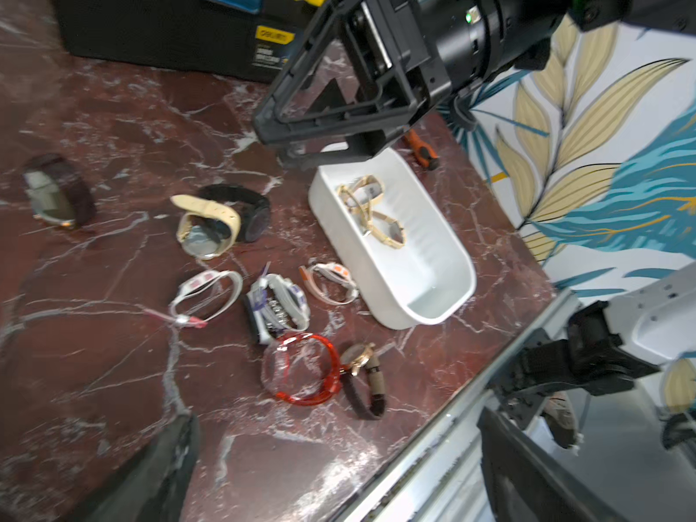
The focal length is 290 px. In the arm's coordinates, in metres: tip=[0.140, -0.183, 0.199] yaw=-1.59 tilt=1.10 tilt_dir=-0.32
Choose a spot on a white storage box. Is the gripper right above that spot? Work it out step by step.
White storage box: pixel (415, 281)
Where the gripper would land: (222, 440)
Error right in the picture ≈ 0.234 m
Error up in the picture ≈ 0.192 m
Picture right, in the arm's axes = (cos(yaw), sin(yaw)) = (cos(-1.59), sin(-1.59)) = (-0.019, -1.000)
Picture up, in the arm's axes = (-sin(yaw), cos(yaw)) = (1.000, -0.019)
Move = error right × picture right + error up × picture up = 0.234 × (-0.019, -1.000) + 0.192 × (1.000, -0.019) = (0.188, -0.238) m
New position = tip + move = (0.140, -0.183) + (0.188, -0.238) = (0.328, -0.421) m
Length of the move = √(0.188² + (-0.238)²) = 0.303 m
Lined up (within 0.02 m)? 0.303 ≥ 0.02, so no
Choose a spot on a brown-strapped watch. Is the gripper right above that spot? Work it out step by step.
Brown-strapped watch: pixel (354, 361)
Where the gripper would land: (222, 440)
Error right in the picture ≈ 0.109 m
Error up in the picture ≈ 0.064 m
Picture right, in the arm's axes = (cos(yaw), sin(yaw)) = (cos(-1.59), sin(-1.59)) = (-0.019, -1.000)
Picture up, in the arm's axes = (-sin(yaw), cos(yaw)) = (1.000, -0.019)
Move = error right × picture right + error up × picture up = 0.109 × (-0.019, -1.000) + 0.064 × (1.000, -0.019) = (0.062, -0.110) m
New position = tip + move = (0.140, -0.183) + (0.062, -0.110) = (0.202, -0.293) m
Length of the move = √(0.062² + (-0.110)²) = 0.126 m
Lined up (within 0.02 m)? 0.126 ≥ 0.02, so no
